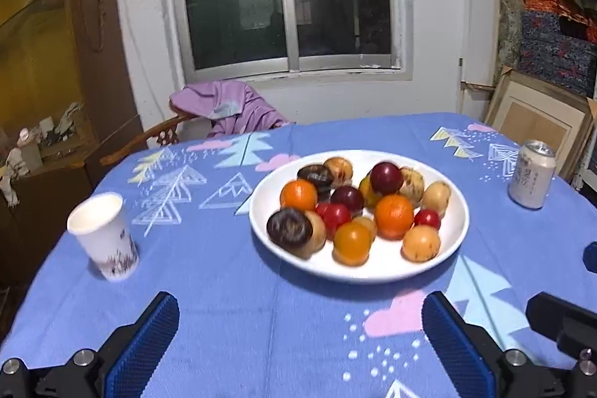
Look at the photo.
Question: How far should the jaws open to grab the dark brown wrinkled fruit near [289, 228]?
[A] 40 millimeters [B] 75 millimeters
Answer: A

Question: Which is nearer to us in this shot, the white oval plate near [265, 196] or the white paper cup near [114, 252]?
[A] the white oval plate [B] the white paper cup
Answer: B

